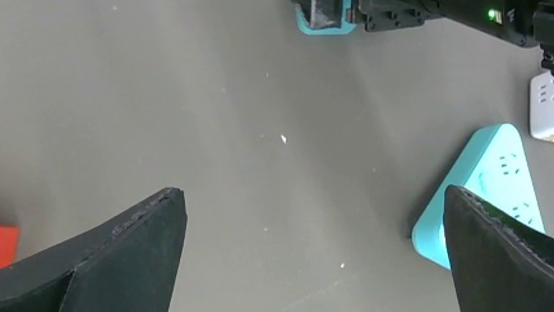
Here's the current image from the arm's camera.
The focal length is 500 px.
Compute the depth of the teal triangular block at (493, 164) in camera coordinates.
In camera coordinates, the teal triangular block at (493, 164) has a depth of 39.7 cm.

